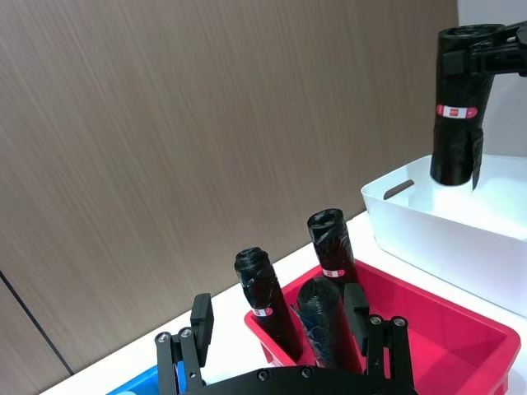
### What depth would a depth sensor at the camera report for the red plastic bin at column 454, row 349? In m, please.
0.348 m

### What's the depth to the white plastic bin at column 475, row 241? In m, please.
0.376 m

